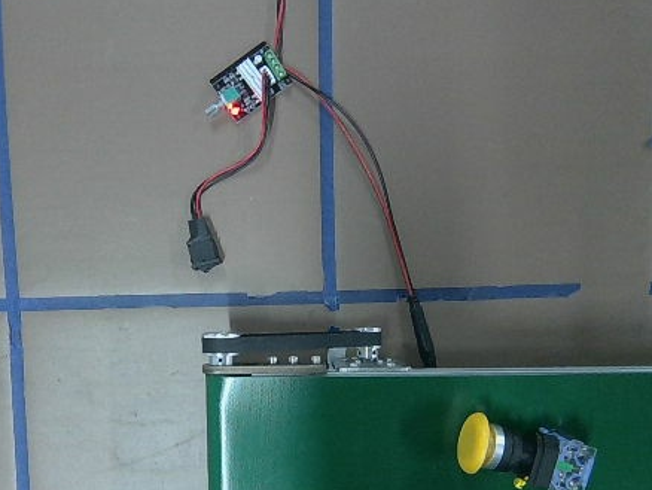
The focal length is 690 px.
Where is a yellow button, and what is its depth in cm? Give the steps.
Pixel: (477, 443)
Endpoints: (475, 413), (475, 472)
Size in pixels = 472 - 413 = 59 px
Physical size ≈ 3.7 cm
Depth = focal length * physical size / size in pixels = 690 * 3.7 / 59 = 43.3 cm
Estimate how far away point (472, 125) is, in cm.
50.4
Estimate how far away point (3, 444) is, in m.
0.531
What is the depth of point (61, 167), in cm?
51.1
